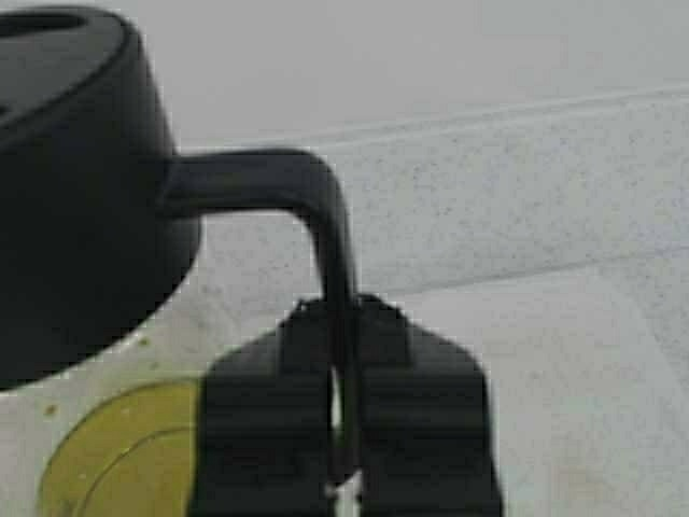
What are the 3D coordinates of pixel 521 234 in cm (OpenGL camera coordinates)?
(7.9, 0.4, -38.3)

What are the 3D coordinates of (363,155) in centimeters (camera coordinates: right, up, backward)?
(-0.7, 4.2, -33.9)

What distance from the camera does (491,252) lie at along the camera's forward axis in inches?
15.33

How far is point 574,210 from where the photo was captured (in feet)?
1.234

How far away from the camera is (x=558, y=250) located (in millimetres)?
392

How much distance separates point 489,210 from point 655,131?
94 millimetres

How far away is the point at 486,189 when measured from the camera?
361 millimetres

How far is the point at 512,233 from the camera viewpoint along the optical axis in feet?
1.254

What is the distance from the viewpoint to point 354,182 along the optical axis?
0.347 m

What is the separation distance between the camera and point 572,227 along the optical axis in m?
0.383

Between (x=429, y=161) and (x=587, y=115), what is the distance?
8.3cm

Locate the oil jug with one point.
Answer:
(75,183)

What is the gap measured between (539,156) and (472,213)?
0.152ft

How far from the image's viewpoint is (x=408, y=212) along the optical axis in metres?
0.364
